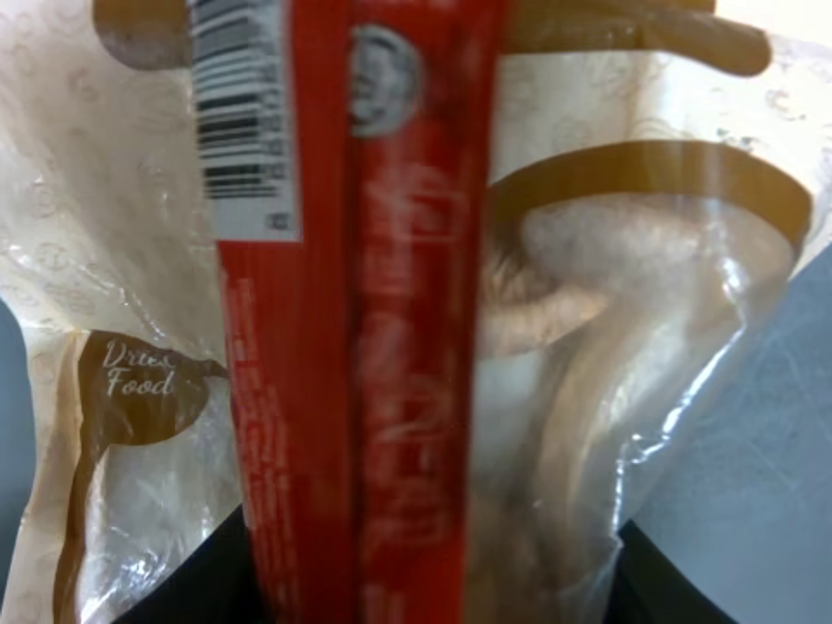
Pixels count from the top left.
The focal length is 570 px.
**how do i move the hand so it points straight at the red packet, left/right and up/down**
Needs 9 mm left and 45 mm up to point at the red packet.

**Guess how far the red packet is from the lens.**
The depth is 62 mm.

